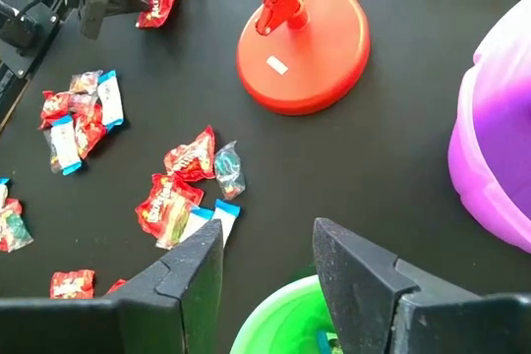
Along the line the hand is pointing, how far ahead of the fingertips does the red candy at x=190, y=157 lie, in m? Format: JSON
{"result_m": 0.273}
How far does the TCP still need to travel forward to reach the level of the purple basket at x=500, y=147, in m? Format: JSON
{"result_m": 0.175}
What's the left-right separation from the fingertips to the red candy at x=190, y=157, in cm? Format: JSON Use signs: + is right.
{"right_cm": -7.5}
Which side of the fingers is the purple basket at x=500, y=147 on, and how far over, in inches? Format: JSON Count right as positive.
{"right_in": 8.5}
